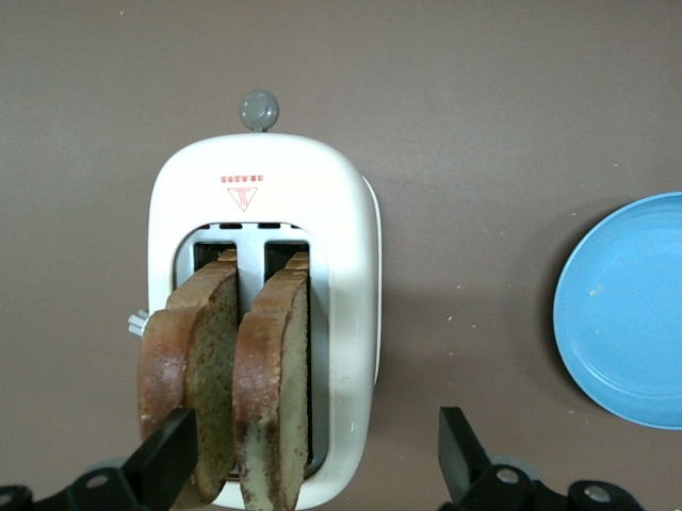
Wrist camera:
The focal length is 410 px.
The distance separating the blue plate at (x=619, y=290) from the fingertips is 32 cm.
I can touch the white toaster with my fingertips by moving 3 cm left, 9 cm up and 7 cm forward.
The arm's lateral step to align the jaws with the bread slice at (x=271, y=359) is 2 cm left.
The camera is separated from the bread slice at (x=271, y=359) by 16 cm.
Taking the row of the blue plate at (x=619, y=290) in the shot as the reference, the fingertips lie below it.
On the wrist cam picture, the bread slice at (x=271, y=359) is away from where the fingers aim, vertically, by 2 cm up.
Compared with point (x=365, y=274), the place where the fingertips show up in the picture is lower.
